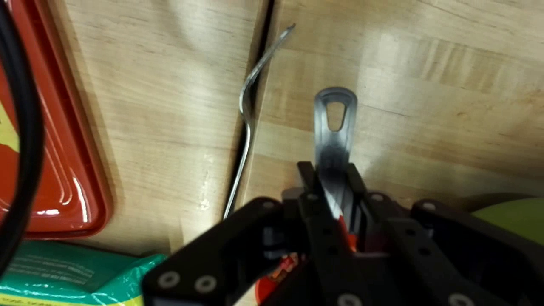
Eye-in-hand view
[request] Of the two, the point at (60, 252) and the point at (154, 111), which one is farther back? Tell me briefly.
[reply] The more distant is the point at (60, 252).
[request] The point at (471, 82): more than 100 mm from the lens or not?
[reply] Yes
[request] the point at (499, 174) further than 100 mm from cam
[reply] Yes
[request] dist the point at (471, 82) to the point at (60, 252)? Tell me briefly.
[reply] Roughly 340 mm.
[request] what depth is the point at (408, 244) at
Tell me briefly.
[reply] Maybe 92 mm.
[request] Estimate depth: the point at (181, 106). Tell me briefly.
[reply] It's about 223 mm away.
